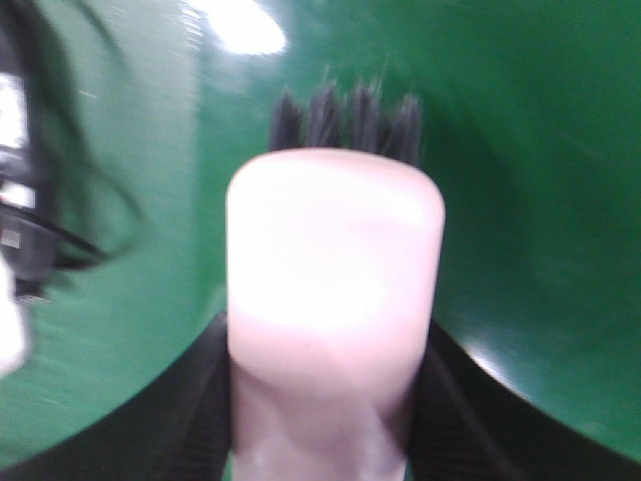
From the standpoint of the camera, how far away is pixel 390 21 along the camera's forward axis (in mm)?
158

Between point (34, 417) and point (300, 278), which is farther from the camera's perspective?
point (34, 417)

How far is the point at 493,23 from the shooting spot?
15.5cm

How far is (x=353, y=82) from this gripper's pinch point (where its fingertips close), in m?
0.091

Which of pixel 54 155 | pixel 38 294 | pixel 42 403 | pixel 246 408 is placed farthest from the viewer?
pixel 42 403

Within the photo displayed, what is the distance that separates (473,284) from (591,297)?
4.3cm

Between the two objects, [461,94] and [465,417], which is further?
[461,94]

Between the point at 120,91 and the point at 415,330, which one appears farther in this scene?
the point at 120,91

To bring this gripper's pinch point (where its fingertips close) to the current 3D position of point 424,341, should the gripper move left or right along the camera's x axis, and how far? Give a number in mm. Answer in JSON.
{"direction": "right", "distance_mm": 21}

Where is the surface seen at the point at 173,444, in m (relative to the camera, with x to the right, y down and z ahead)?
(-0.022, 0.033, 0.074)

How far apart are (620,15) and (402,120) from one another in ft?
0.242

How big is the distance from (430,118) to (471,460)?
116 millimetres

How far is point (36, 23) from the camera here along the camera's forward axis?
0.171m

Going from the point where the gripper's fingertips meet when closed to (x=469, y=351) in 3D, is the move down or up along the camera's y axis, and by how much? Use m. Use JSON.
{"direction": "down", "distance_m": 0.022}

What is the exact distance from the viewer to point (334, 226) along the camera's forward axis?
89 mm

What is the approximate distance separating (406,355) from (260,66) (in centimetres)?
11.3

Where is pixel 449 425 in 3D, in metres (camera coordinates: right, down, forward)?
(0.023, 0.037, 0.091)

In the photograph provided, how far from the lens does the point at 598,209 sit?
0.174 m

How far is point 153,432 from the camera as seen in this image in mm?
72

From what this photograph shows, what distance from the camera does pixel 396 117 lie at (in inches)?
6.14

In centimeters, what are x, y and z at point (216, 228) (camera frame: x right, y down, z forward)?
(-4.1, 0.2, 19.7)

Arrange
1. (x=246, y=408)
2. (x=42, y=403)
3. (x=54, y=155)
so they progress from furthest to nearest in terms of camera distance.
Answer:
1. (x=42, y=403)
2. (x=54, y=155)
3. (x=246, y=408)

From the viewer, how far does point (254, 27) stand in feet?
0.542

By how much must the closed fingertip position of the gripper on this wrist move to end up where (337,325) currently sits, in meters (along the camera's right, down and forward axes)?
(0.003, -0.011, -0.027)

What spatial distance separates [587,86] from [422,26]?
0.186 feet

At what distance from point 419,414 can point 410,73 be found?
4.17 inches

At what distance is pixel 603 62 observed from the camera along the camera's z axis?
158 mm
